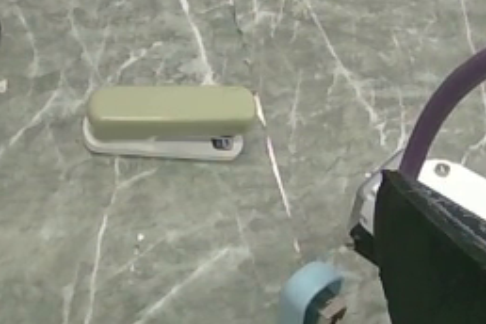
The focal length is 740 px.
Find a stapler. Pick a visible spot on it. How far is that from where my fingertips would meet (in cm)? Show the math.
Where the fingertips would meet: at (158, 183), depth ≈ 14.9 cm
Stapler: at (166, 123), depth ≈ 44.9 cm
Ahead = object depth - fingertip depth = 44.9 - 14.9 = 30.0 cm
Right of the fingertips ≈ -0.7 cm
Down from the fingertips ≈ -0.1 cm
Straight-line distance = sqrt(ahead^2 + right^2 + down^2) = sqrt(30.0^2 + (-0.7)^2 + (-0.1)^2) = 30.0 cm
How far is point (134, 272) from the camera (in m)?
0.430
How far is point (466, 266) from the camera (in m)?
0.100
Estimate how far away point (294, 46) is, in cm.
57.3
